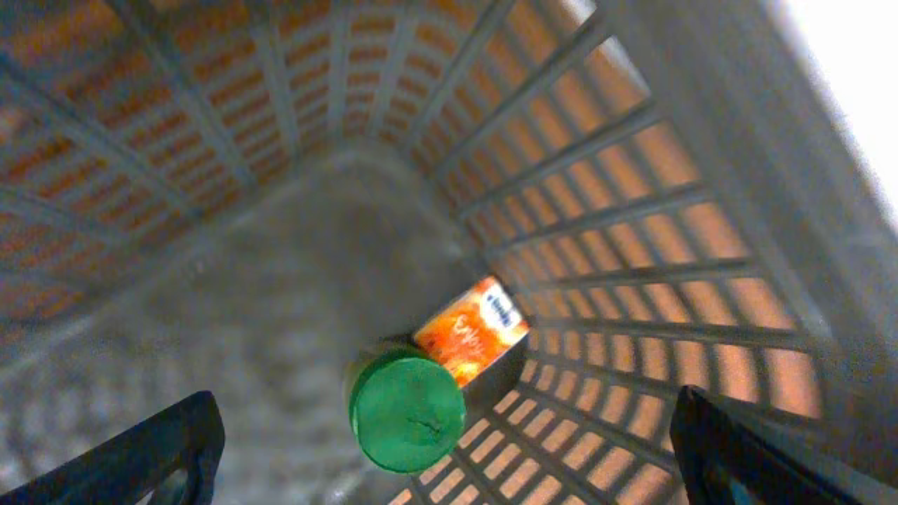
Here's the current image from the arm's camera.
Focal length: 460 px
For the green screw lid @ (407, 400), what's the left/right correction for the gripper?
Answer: Left: 2.4cm.
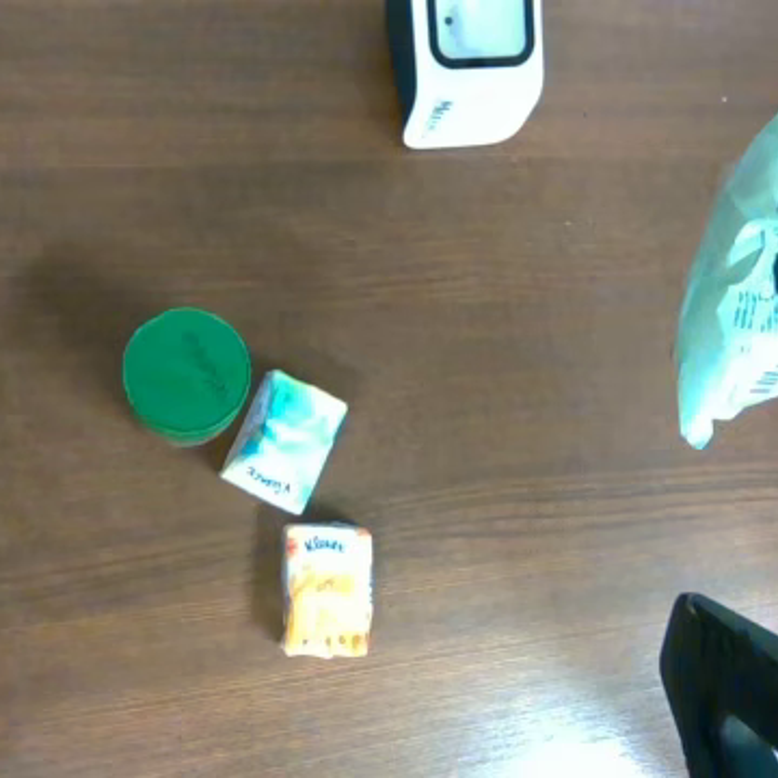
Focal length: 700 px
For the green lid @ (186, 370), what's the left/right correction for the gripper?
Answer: Left: 6.9cm.
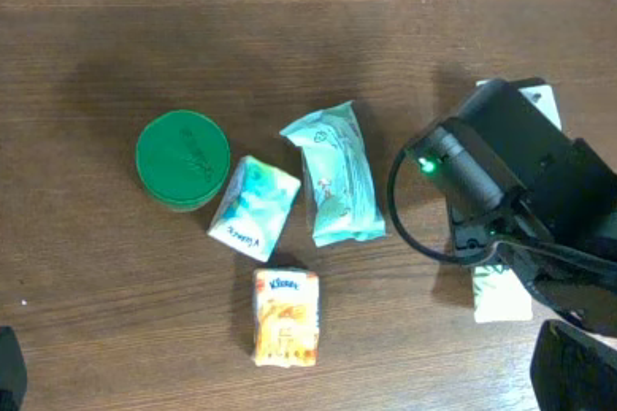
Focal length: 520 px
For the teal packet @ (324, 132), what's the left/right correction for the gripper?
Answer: Right: 3.4cm.
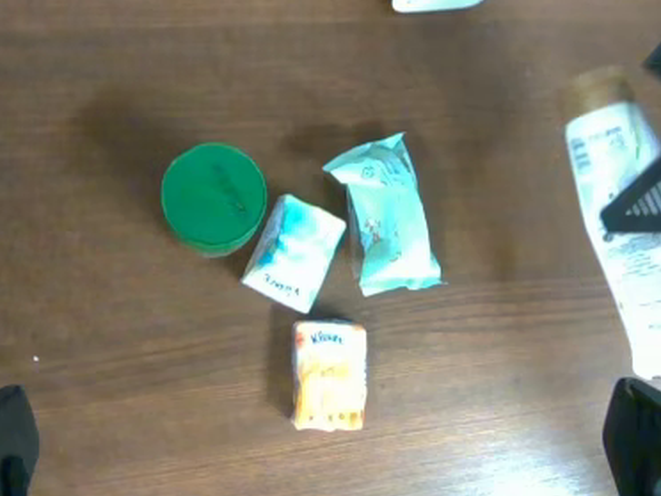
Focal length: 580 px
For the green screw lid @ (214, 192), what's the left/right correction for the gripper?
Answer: Left: 7.0cm.
